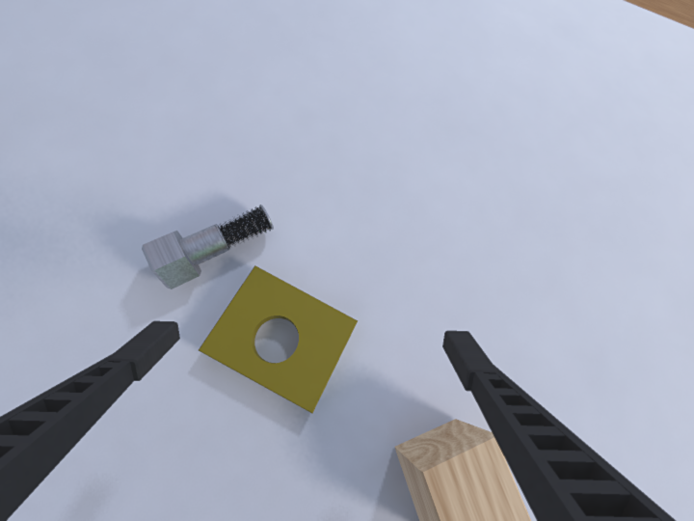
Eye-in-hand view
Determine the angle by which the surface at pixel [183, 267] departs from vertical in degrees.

30 degrees

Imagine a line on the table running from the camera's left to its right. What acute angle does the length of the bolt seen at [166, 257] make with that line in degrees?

31 degrees

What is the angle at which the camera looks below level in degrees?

70 degrees

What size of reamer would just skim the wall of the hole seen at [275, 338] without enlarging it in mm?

23 mm

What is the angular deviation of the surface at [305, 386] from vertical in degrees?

90 degrees

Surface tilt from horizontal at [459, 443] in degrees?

90 degrees

